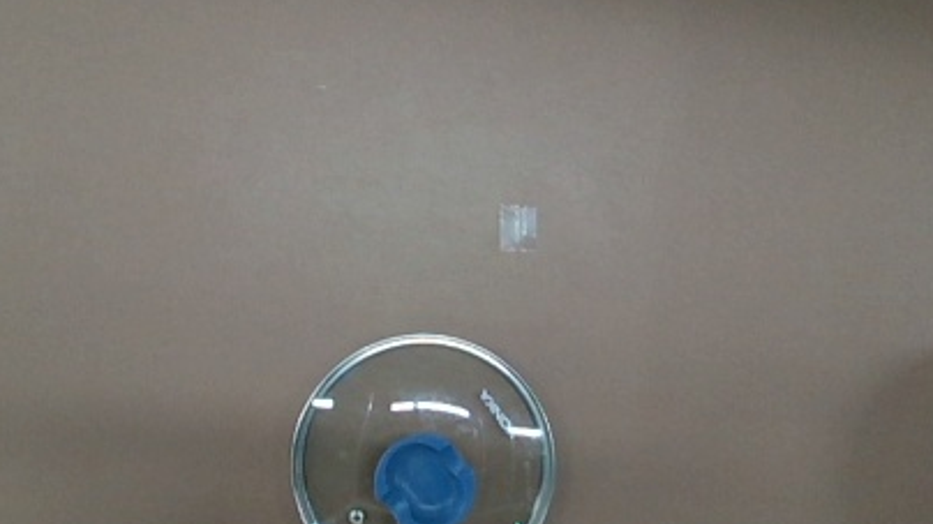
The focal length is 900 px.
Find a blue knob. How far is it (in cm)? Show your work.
Location: (423, 478)
Edges: (391, 511), (460, 457)
Apparent size = √((460 - 391)² + (511 - 457)²) = 88 px
True size ≈ 5.3 cm
Depth = focal length · true size / apparent size = 900 · 5.3 / 88 = 54.2 cm
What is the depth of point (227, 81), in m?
0.60
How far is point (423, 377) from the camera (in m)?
0.59
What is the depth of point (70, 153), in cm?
59.7
